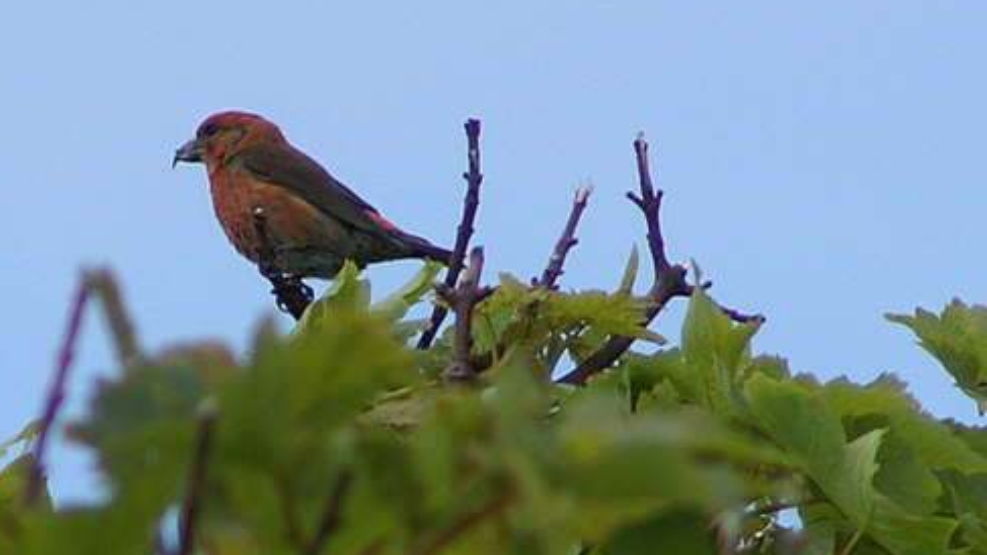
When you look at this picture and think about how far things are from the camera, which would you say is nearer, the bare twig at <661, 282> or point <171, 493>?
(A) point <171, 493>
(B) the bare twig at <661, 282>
A
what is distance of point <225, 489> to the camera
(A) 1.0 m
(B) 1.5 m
B
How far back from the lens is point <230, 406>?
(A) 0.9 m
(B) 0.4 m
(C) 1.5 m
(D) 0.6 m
C
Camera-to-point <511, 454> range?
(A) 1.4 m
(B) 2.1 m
A
